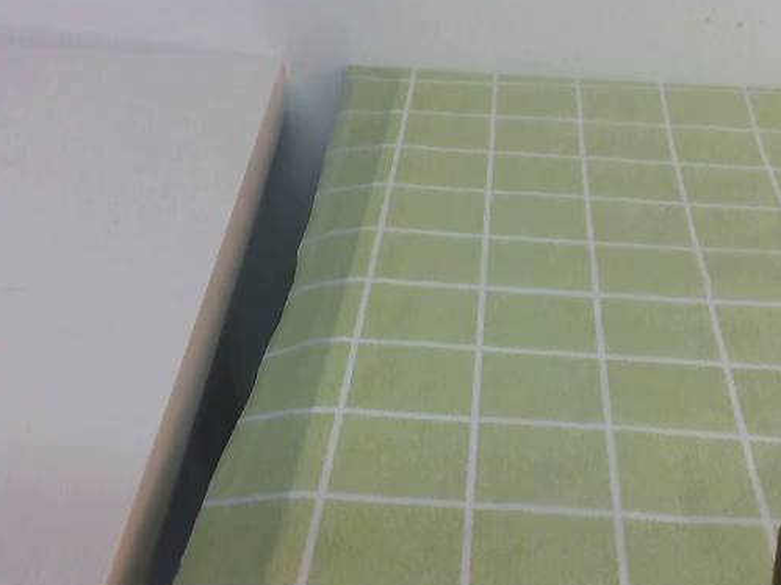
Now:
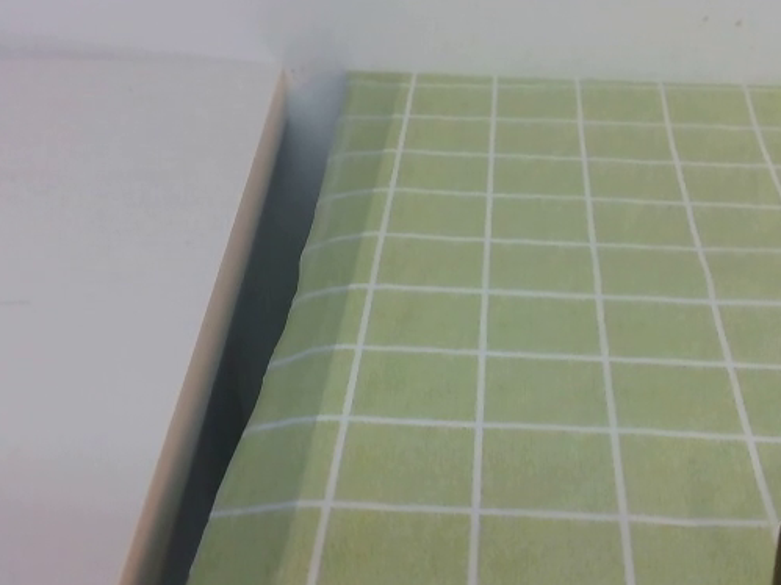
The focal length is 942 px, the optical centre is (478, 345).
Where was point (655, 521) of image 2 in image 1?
[648, 518]
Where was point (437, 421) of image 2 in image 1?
[432, 415]
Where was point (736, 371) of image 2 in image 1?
[732, 371]
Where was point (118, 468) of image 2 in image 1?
[111, 456]
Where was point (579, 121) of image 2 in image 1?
[579, 120]
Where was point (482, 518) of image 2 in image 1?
[476, 512]
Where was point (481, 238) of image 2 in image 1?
[479, 234]
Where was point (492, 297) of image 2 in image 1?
[489, 294]
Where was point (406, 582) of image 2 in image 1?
[398, 575]
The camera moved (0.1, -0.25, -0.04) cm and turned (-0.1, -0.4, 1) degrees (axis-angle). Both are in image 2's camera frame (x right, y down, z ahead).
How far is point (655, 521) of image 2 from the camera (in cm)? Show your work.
In image 1: (648, 518)
Lens distortion: small
Corrected for the turn = (648, 518) rotated by (0.1, 0.4, -1) degrees = (658, 513)
Parallax in y = 513 - 521 = -8 px, too small to triangulate
Estimated depth: about 31.0 cm
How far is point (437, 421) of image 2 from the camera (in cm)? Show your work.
In image 1: (432, 415)
Lens distortion: small
Corrected for the turn = (432, 415) rotated by (0.1, 0.4, -1) degrees = (440, 414)
Parallax in y = 414 - 421 = -7 px, too small to triangulate
Estimated depth: about 34.4 cm
